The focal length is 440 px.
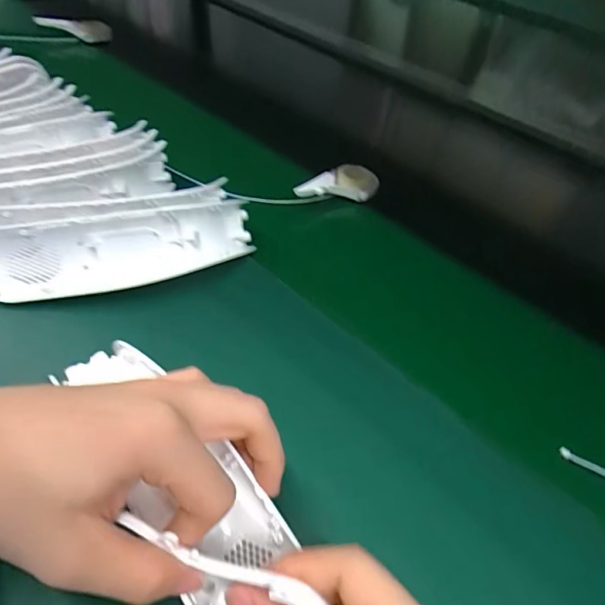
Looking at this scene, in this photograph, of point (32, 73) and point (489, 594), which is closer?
point (489, 594)

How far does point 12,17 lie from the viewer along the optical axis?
707 millimetres

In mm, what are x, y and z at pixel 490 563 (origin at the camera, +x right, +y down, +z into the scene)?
(125, 173, 291)

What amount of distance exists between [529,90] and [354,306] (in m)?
1.59

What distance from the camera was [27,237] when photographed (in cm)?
31.5

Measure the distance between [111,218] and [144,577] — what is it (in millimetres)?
240

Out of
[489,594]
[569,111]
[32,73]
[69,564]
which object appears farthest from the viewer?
[569,111]

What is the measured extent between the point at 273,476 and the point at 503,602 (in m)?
0.19

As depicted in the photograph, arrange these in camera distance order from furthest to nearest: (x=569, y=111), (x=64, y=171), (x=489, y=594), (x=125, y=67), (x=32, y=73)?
(x=569, y=111), (x=125, y=67), (x=32, y=73), (x=64, y=171), (x=489, y=594)

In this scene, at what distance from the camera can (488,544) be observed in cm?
29.5

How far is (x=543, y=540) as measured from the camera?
0.949 ft

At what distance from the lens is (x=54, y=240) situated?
1.047 ft

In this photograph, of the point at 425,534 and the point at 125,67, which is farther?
the point at 125,67

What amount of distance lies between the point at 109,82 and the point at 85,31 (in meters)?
0.08

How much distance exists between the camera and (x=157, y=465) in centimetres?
16.2

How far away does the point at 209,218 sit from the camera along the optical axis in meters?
0.34

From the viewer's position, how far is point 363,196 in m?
0.43

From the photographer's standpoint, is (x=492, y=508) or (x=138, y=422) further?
(x=492, y=508)

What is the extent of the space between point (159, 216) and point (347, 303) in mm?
212

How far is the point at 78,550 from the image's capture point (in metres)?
0.15

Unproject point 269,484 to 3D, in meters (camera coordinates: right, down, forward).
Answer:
(-0.016, 0.087, 0.210)

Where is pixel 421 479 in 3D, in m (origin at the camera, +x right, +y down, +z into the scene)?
(0.087, 0.130, 0.321)

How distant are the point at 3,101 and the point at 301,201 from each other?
0.932 feet
